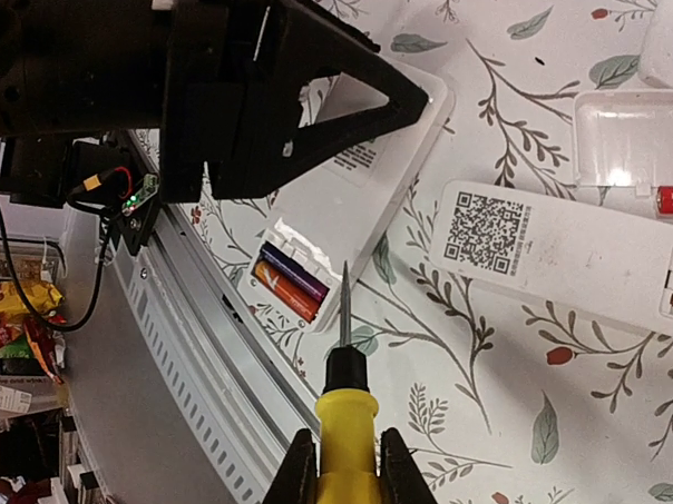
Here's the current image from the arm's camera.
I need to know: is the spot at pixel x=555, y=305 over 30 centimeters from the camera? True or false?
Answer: False
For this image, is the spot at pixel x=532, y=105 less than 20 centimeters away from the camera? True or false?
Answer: True
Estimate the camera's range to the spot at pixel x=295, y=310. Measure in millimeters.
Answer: 193 millimeters
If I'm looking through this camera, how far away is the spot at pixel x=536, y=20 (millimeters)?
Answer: 134 millimeters
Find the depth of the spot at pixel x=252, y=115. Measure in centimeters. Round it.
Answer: 10 centimeters
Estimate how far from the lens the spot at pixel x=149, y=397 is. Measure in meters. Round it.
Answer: 0.31 meters
